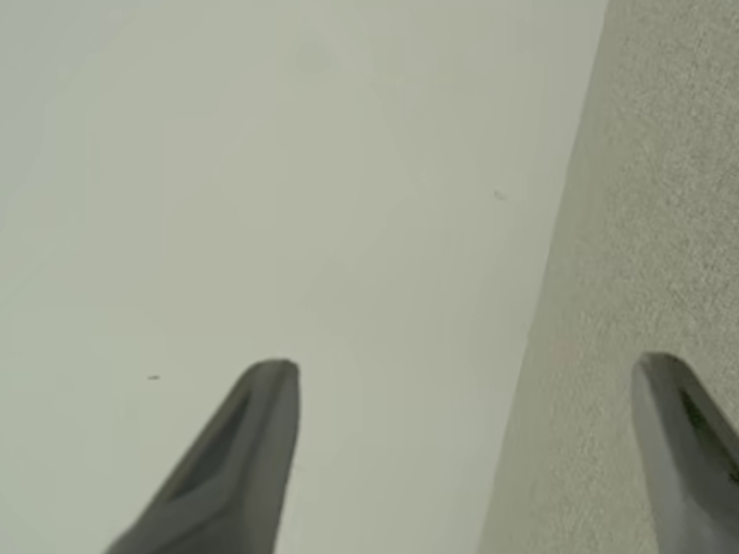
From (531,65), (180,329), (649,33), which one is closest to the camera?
(649,33)

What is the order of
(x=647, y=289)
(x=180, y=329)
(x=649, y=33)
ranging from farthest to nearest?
(x=180, y=329)
(x=649, y=33)
(x=647, y=289)

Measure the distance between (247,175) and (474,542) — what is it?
398mm

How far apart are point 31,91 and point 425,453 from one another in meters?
0.404

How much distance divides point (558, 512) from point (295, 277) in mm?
346

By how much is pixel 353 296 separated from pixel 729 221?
44.5cm

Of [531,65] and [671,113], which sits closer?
[671,113]

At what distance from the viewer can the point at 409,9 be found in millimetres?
569

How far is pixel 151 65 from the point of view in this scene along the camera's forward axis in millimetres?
594

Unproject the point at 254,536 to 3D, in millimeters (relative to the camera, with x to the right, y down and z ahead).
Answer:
(-13, 29, 94)

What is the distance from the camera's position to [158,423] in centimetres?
72.1

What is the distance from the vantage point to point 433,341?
26.61 inches

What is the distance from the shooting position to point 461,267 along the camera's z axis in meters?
0.646

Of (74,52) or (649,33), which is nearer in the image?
(649,33)

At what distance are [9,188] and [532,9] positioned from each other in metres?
0.384

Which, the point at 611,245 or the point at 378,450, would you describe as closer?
the point at 611,245

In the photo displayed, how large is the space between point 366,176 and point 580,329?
29.3 centimetres

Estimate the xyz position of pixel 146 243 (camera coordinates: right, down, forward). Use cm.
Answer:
(-16.1, -2.3, 65.1)

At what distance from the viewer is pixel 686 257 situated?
259 millimetres

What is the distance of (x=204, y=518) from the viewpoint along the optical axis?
0.291 ft

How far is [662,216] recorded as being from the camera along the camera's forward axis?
0.925ft

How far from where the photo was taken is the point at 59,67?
0.597 metres

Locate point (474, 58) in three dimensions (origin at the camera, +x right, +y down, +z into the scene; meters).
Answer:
(0.073, -0.148, 0.580)
